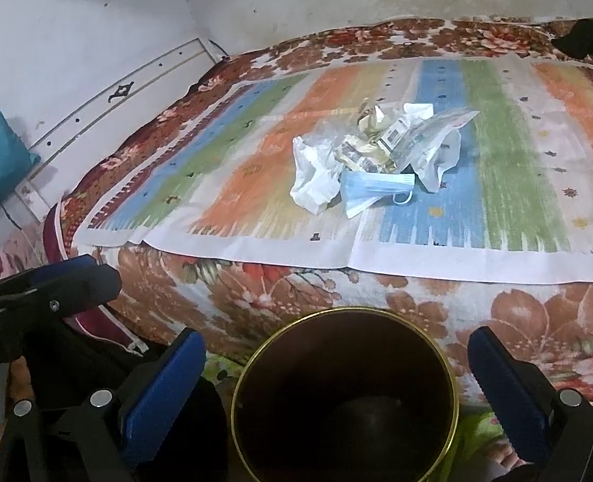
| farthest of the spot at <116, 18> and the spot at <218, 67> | The spot at <218, 67>. |
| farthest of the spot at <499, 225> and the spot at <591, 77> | The spot at <591, 77>. |
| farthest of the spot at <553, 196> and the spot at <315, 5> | The spot at <315, 5>. |
